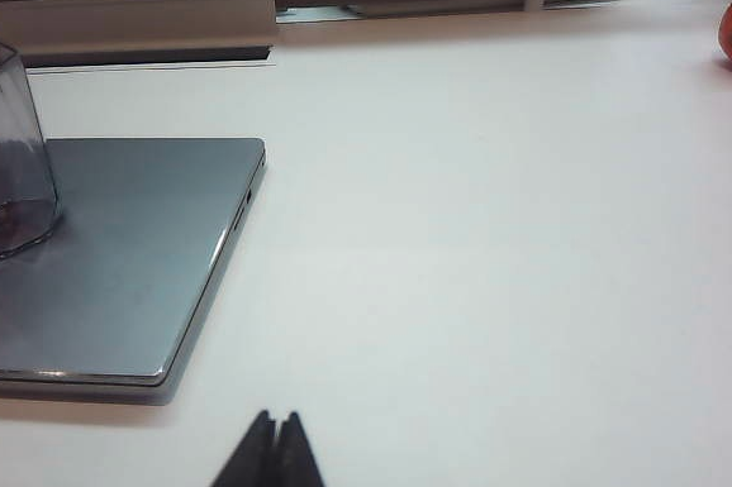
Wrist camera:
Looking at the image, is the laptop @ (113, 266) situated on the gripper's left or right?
Left
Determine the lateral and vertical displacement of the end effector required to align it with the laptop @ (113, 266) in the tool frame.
Left 117 mm and down 111 mm
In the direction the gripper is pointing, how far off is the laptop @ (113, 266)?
Approximately 192 mm
